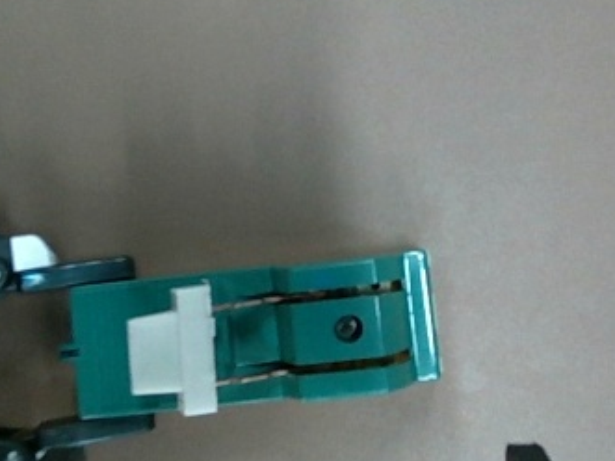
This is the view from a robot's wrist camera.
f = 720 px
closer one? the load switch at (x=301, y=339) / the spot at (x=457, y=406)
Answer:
The load switch at (x=301, y=339) is in front.
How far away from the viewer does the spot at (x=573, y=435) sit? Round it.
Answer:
Around 26 centimeters.
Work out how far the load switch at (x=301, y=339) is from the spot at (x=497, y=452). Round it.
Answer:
It's about 9 centimeters.
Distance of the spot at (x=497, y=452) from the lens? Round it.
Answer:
Maybe 26 centimeters.
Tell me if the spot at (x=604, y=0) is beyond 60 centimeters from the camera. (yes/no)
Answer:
no
